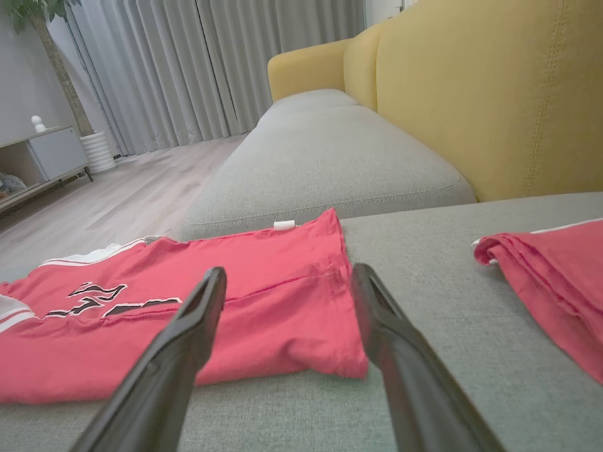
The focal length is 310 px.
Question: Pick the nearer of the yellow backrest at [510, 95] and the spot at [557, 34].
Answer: The spot at [557, 34]

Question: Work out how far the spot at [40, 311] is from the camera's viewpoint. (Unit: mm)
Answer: 287mm

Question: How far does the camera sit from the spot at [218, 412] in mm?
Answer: 168mm

